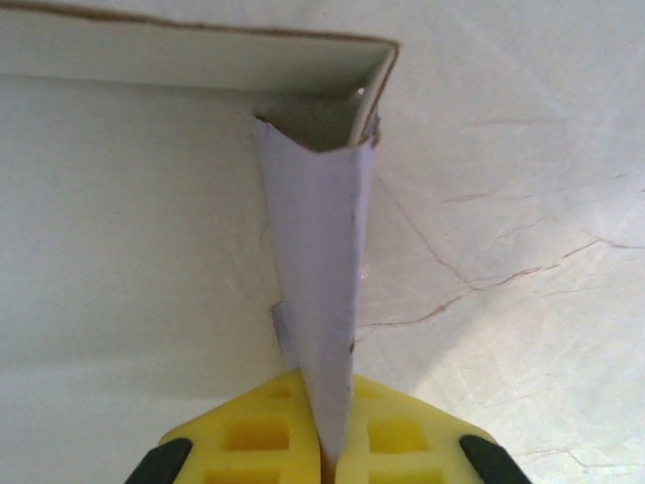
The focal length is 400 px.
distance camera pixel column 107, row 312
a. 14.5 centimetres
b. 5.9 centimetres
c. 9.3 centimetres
c
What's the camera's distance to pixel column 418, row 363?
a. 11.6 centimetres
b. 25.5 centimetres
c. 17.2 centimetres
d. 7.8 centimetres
a
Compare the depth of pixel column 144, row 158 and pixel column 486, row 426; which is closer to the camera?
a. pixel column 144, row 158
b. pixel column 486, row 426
a
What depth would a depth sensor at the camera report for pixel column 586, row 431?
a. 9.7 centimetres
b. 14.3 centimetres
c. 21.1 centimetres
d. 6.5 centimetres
b
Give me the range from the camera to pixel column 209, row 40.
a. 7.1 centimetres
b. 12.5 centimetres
a
